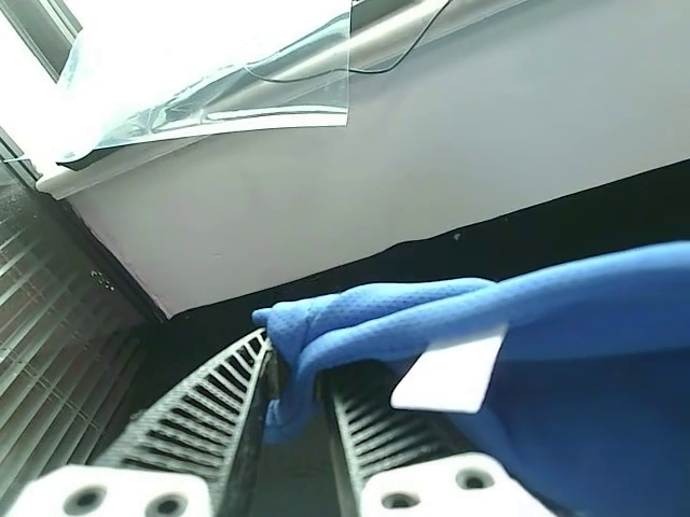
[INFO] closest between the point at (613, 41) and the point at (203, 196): The point at (613, 41).
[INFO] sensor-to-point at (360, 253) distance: 73.6 centimeters.
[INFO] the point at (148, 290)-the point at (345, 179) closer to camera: The point at (345, 179).
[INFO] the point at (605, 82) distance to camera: 54.0 centimeters.
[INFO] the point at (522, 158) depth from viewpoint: 61.0 centimeters.
